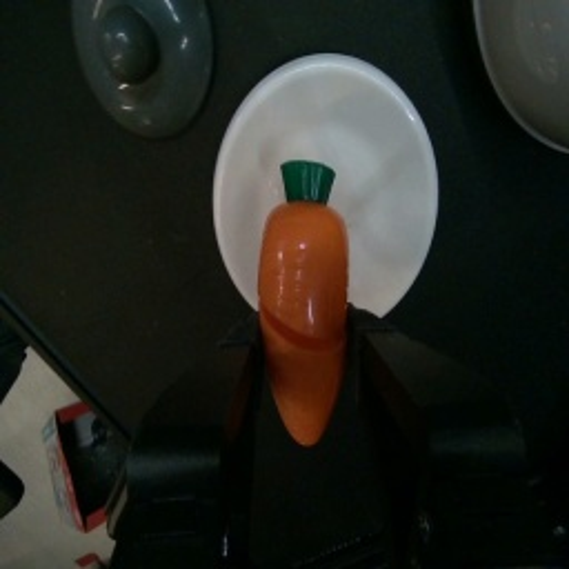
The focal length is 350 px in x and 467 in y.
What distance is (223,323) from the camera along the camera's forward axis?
27.8cm

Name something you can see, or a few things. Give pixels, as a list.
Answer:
- small white plate (390, 190)
- carrot (305, 312)

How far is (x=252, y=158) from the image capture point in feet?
0.711
